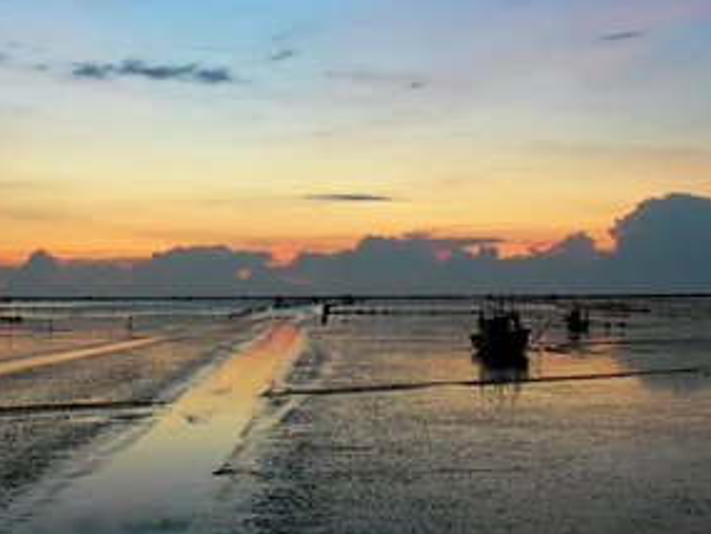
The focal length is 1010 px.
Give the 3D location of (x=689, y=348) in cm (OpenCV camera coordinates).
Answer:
(2045, 495, 6249)

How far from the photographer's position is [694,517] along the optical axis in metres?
17.4

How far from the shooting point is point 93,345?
71528mm

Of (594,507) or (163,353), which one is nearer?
(594,507)

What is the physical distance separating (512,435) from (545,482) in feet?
21.8

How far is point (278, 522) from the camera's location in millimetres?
17583

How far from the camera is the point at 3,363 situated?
2176 inches

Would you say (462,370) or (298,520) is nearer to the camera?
(298,520)

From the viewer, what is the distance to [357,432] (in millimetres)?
28250

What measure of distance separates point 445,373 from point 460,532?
3116 cm

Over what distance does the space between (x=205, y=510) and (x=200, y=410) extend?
16.1 meters

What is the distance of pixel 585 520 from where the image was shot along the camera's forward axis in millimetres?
17336

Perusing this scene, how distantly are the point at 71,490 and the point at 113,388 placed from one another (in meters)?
21.1

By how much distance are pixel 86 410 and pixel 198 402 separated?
14.8 feet

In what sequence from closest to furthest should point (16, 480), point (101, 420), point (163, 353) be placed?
point (16, 480)
point (101, 420)
point (163, 353)

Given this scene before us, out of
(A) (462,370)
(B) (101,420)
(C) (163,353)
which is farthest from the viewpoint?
(C) (163,353)

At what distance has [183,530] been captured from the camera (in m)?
17.4

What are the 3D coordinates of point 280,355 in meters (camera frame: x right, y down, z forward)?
(-4.63, 5.45, 62.61)

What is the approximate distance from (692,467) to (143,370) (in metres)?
33.4

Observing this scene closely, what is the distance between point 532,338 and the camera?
76.8 metres

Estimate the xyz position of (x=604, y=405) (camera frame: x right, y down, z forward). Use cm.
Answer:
(822, 456, 3374)

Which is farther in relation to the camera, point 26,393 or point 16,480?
point 26,393

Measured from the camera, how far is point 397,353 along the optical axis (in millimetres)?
62608
